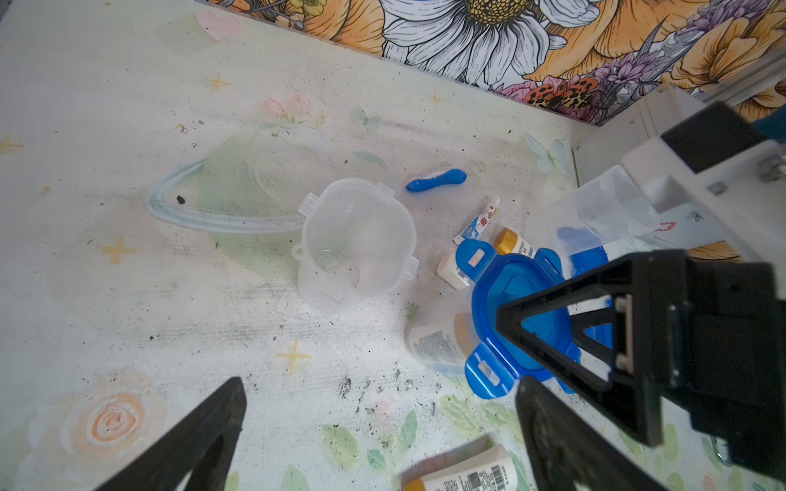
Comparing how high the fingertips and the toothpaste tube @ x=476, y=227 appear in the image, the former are lower.
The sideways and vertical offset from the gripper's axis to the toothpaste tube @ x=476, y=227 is 5.1 in to the right and 2.9 in down.
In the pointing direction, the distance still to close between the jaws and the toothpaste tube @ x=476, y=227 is 11.4 in.
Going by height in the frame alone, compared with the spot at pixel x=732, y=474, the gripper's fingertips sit higher.
